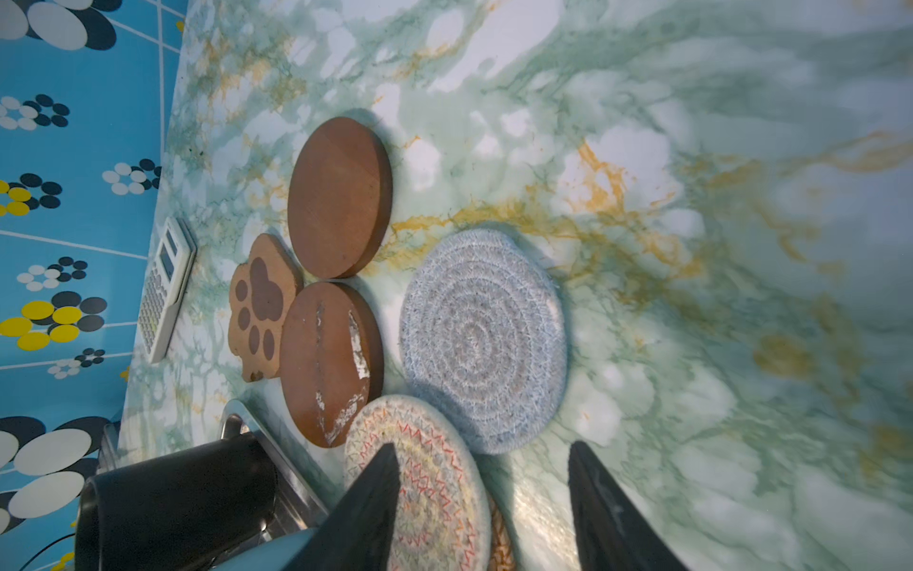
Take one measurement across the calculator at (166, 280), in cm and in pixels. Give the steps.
True span ≈ 16.8 cm
Edges: (146, 350), (183, 224)
Span in the image = √((183 − 146)² + (350 − 224)²) = 131 px
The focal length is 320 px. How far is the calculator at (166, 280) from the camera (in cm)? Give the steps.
Depth = focal length × true span ÷ span in the image = 320 × 16.8 ÷ 131 = 41.0 cm
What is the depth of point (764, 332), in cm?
11.2
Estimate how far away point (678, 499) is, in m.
0.123
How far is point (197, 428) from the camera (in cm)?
36.4
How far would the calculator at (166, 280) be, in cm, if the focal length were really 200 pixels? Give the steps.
Depth = focal length × true span ÷ span in the image = 200 × 16.8 ÷ 131 = 25.6 cm
